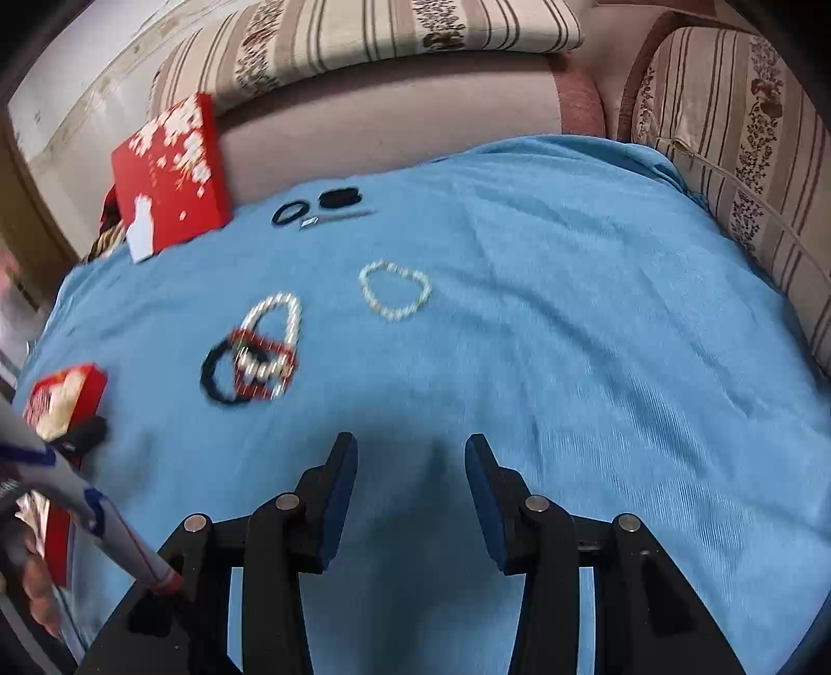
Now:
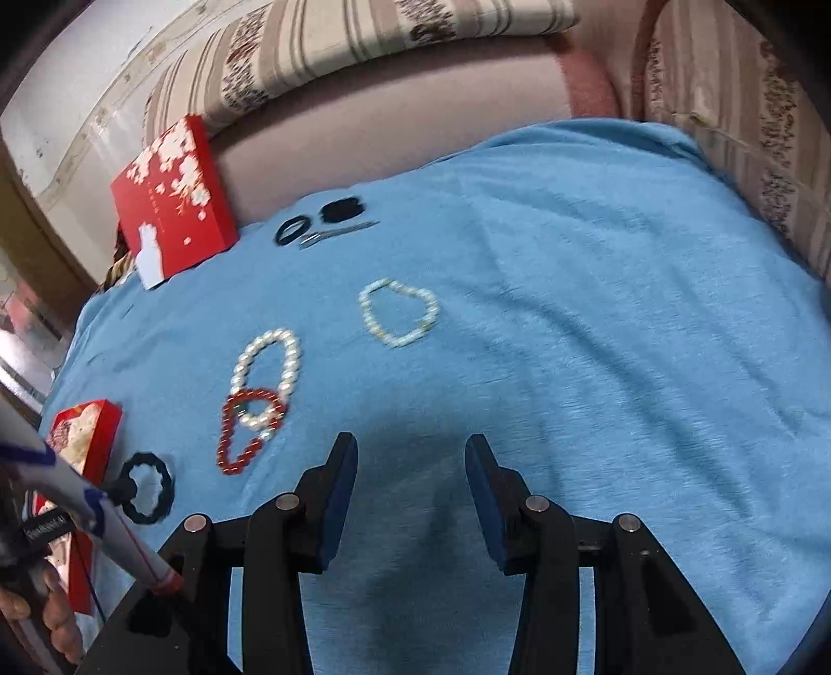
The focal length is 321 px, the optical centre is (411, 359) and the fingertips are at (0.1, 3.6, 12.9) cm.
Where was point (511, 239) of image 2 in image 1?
[498, 235]
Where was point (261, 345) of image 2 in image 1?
[268, 306]
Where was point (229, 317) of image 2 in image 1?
[228, 287]
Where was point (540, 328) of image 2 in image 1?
[521, 310]
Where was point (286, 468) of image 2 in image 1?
[285, 430]
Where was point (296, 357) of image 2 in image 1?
[298, 322]
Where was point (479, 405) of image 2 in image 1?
[466, 374]
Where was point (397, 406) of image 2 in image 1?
[391, 372]
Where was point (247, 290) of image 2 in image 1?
[246, 264]
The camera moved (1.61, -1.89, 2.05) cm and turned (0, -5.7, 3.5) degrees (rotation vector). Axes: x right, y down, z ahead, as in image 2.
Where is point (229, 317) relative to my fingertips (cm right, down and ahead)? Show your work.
Same point in image 1: (228, 287)
Lens distortion: too large to triangulate
Estimated depth ≈ 27.2 cm
Right of the camera ≈ -17.5 cm
Down from the camera ≈ -4.0 cm
Offset = (right, down, depth) − fingertips = (-17.5, -4.0, 27.2) − (0.1, 3.6, 12.9) = (-17.6, -7.6, 14.3) cm
Between the fingers? no
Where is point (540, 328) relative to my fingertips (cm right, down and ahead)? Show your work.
Same point in image 1: (521, 310)
Lens distortion: small
Corrected for the turn = (521, 310) rotated by (0, 5.7, -3.5) degrees = (555, 300)
Parallax in y = 300 − 328 = -28 px
Pixels from centre = 300 − 359 = -59 px
Depth = (focal length × move down − pixels from centre × move ahead) ÷ parallax = (321 × (-1.89) − (-59) × 2.05) ÷ (-28) = (-606.69 − (-120.95)) ÷ (-28) = -485.74 ÷ (-28) = 17.3 cm
Right of the camera ≈ 7.5 cm
Down from the camera ≈ -1.8 cm
Offset = (right, down, depth) − fingertips = (7.5, -1.8, 17.3) − (0.1, 3.6, 12.9) = (7.4, -5.4, 4.4) cm
Between the fingers? no
